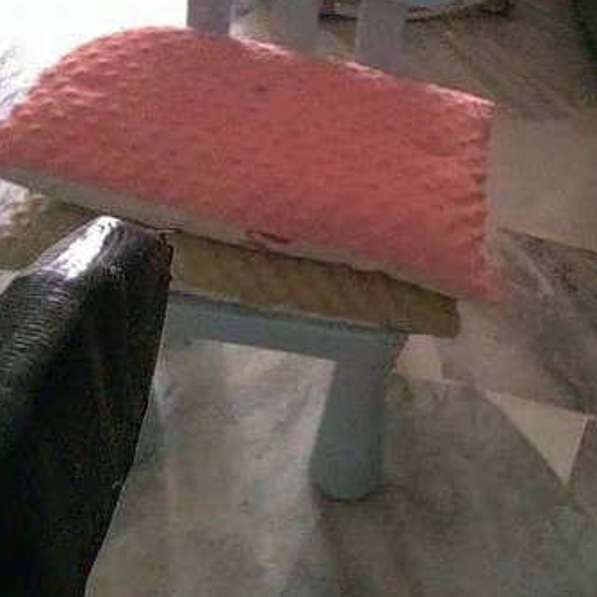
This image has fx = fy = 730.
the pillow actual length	16.0 in
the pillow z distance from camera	23.7 in
